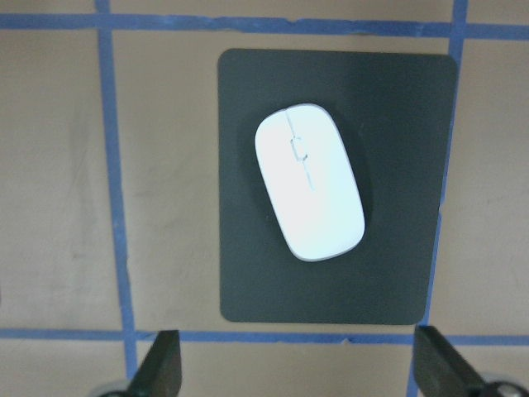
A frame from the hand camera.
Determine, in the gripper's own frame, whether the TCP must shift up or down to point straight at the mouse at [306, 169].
Up
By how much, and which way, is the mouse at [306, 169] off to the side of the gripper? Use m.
0.014 m to the right
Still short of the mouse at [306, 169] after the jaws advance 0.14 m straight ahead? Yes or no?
No
